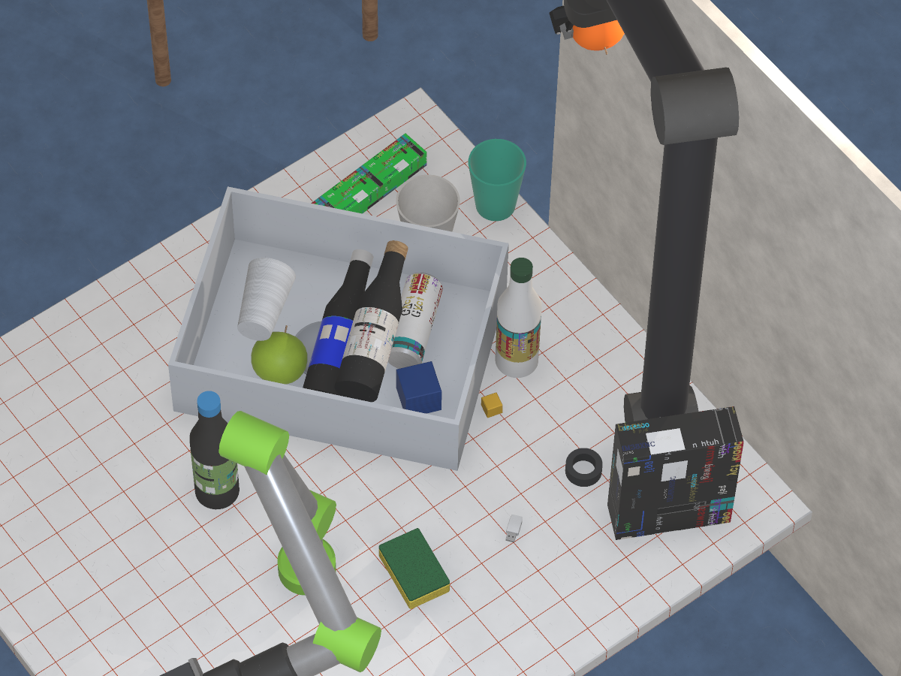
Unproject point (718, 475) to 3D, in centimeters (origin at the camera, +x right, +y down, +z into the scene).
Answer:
(35.2, 17.9, 436.9)

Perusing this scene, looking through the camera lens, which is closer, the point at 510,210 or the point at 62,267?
the point at 510,210

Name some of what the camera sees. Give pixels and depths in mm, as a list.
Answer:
- cup [496,177]: 4754 mm
- bottle [373,330]: 4494 mm

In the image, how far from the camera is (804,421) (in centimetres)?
504.1

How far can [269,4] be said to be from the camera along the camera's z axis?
600.8cm

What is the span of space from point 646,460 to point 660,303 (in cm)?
23.5

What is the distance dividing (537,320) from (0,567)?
79.0 cm

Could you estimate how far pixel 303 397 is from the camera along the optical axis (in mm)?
4458

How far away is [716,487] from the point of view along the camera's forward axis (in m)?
4.397

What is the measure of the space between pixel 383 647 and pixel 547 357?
50.3 centimetres

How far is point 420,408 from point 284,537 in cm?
61.5

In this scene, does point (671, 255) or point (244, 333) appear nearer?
point (671, 255)

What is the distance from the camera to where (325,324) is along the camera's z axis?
4549mm

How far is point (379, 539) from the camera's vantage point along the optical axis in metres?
4.465

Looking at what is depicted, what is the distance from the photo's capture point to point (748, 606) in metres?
5.360

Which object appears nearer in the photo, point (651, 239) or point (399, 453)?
point (399, 453)

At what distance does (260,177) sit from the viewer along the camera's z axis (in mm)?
5803

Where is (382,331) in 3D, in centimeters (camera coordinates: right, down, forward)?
(-9.2, -0.9, 449.8)
